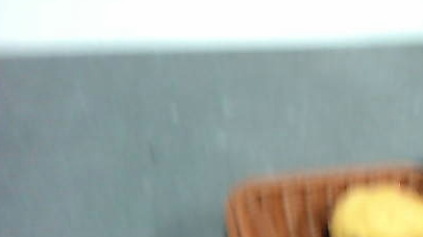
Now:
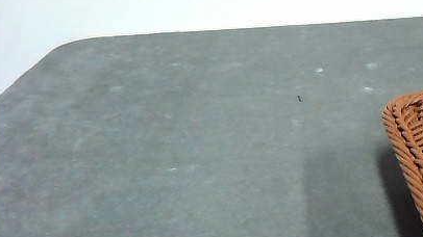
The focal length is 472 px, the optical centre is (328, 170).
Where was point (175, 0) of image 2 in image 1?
[12, 18]
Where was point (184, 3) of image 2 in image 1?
[23, 22]
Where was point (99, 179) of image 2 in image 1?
out of view
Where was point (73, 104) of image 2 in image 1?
out of view
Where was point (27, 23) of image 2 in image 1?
out of view
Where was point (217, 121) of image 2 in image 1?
[60, 182]
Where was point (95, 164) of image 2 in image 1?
out of view
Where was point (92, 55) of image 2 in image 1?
out of view
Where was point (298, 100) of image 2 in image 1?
[150, 155]
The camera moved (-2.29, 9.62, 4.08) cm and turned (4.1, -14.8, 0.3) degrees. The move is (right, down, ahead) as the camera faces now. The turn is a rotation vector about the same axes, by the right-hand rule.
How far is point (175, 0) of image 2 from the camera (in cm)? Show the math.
Match in image 1: (12, 18)
Lens distortion: small
Corrected for the turn = (12, 18) rotated by (-4.1, 14.8, -0.3) degrees = (169, 72)
Parallax in y = 72 − 0 = 72 px
Pixels from centre = 72 − 170 = -98 px
Depth = (focal length × move down − pixels from centre × move ahead) / parallax = (472 × 9.62 − (-98) × 4.08) / 72 = (4540.64 − (-399.84)) / 72 = 4940.48 / 72 = 68.6 cm
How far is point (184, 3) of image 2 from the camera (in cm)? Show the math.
Match in image 1: (23, 22)
Lens distortion: small
Corrected for the turn = (23, 22) rotated by (-4.1, 14.8, -0.3) degrees = (177, 74)
Parallax in y = 74 − 3 = 71 px
Pixels from centre = 74 − 170 = -96 px
Depth = (focal length × move down − pixels from centre × move ahead) / parallax = (472 × 9.62 − (-96) × 4.08) / 71 = (4540.64 − (-391.68)) / 71 = 4932.32 / 71 = 69.5 cm
